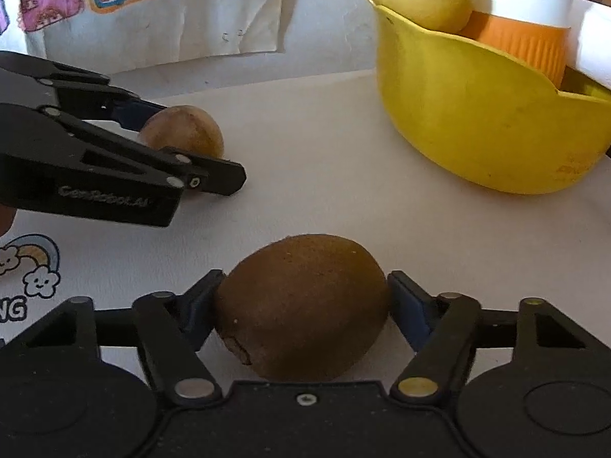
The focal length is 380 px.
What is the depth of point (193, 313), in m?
0.099
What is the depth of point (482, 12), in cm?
16.5
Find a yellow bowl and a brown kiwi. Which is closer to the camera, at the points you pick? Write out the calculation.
Yellow bowl: at (484, 115), depth ≈ 16.4 cm
Brown kiwi: at (303, 306), depth ≈ 10.1 cm
Depths: 10.1 < 16.4
Closer to the camera: brown kiwi
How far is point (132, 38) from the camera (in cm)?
22.7
